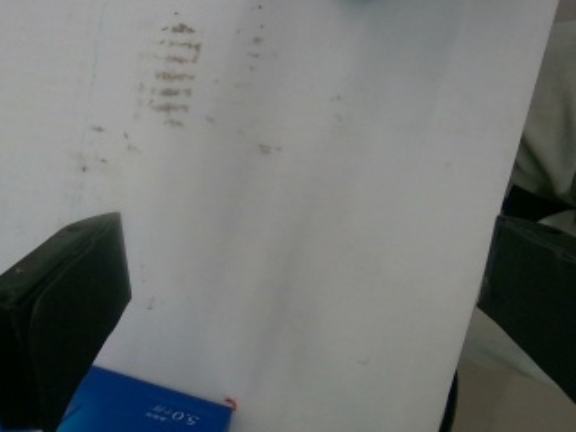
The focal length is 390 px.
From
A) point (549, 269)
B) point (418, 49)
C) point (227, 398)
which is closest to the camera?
point (549, 269)

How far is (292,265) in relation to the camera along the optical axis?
0.906ft

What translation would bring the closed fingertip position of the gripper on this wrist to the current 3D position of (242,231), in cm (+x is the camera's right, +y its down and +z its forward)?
(-3.6, 0.3, 16.3)

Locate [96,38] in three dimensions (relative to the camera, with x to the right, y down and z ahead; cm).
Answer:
(-14.0, -13.0, 27.7)

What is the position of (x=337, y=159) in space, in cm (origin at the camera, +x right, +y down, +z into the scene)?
(3.3, -3.9, 27.0)

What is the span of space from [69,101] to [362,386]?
29.8cm

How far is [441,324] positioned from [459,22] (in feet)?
0.66

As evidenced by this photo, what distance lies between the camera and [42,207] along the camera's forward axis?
0.29 meters

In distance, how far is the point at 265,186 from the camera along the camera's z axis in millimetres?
274

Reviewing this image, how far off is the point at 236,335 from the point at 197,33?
0.22 meters

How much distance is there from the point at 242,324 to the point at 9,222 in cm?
19.8

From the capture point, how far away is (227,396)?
28.5 centimetres

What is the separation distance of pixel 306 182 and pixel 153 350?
16.9 centimetres

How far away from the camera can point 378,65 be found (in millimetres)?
265

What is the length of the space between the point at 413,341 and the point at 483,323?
159 mm

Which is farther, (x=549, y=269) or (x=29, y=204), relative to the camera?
(x=29, y=204)

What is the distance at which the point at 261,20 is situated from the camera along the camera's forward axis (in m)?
0.27

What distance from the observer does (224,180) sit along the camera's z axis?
0.28m

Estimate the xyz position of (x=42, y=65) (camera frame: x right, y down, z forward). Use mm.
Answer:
(-184, -113, 281)

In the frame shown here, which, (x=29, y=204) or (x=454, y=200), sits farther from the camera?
(x=29, y=204)

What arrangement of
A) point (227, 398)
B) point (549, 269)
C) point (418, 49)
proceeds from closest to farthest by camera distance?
1. point (549, 269)
2. point (418, 49)
3. point (227, 398)

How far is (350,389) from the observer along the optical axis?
0.28 metres

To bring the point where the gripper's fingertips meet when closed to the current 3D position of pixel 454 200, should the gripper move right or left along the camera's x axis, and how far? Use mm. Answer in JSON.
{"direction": "right", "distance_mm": 108}

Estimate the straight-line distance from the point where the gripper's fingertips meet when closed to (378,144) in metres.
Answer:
0.17

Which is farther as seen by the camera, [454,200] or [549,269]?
[454,200]

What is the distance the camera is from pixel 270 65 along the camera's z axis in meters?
0.27

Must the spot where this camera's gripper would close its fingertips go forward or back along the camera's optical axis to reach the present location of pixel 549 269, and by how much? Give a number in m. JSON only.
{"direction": "back", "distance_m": 0.035}
